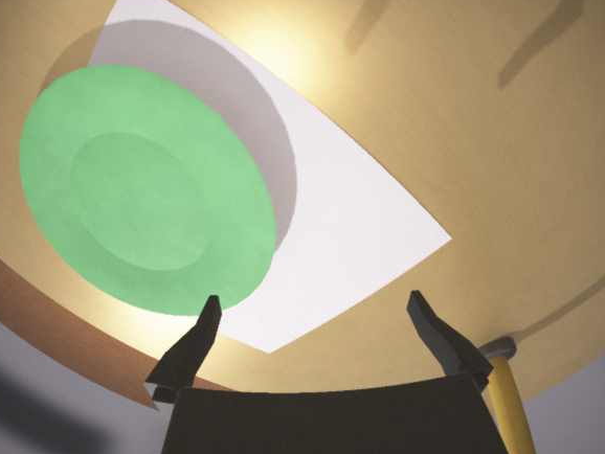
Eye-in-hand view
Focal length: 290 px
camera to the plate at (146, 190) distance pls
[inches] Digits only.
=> 7.8
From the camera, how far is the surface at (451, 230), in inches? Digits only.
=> 8.8
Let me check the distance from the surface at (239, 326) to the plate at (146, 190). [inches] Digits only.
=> 7.5
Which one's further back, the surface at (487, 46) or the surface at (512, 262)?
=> surface at (512, 262)
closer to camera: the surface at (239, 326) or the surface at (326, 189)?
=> surface at (326, 189)
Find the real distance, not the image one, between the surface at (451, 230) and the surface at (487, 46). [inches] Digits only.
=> 5.9
